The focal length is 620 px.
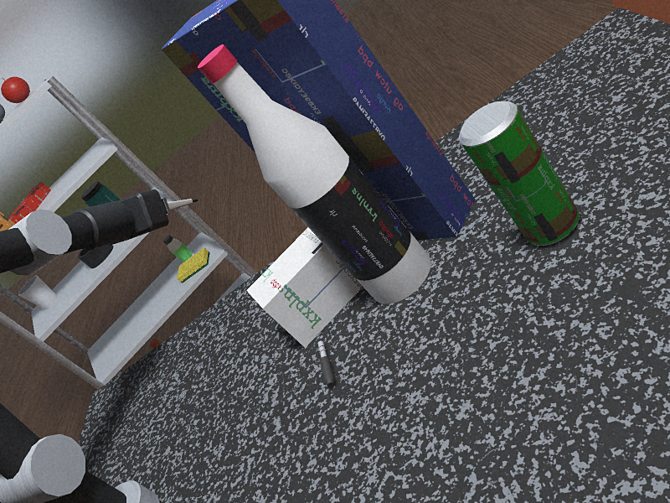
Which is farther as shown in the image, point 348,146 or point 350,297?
point 350,297

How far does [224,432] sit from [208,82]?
0.379 meters

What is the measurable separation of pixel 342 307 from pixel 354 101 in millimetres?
241

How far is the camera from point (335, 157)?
1.875 feet

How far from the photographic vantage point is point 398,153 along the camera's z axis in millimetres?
606

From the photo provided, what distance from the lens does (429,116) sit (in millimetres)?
2694

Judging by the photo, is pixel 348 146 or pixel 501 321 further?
pixel 348 146

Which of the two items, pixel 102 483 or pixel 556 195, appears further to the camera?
pixel 102 483

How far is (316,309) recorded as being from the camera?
0.689 metres

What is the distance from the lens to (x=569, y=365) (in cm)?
46.8

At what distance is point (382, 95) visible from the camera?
0.595 metres

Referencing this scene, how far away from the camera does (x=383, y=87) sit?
1.959 ft

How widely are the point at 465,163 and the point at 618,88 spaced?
0.183 meters

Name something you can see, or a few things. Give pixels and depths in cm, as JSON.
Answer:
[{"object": "box", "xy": [305, 287], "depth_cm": 67.6}, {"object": "can", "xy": [519, 173], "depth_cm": 51.7}, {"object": "bottle", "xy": [323, 186], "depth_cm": 56.9}, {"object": "plug", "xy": [326, 366], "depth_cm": 63.4}]

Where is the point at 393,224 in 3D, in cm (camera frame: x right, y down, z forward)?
(5.8, -2.7, 61.9)

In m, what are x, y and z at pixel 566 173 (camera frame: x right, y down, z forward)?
(0.232, -0.077, 0.620)

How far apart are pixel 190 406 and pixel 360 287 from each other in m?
0.262

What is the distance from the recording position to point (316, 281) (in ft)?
2.231
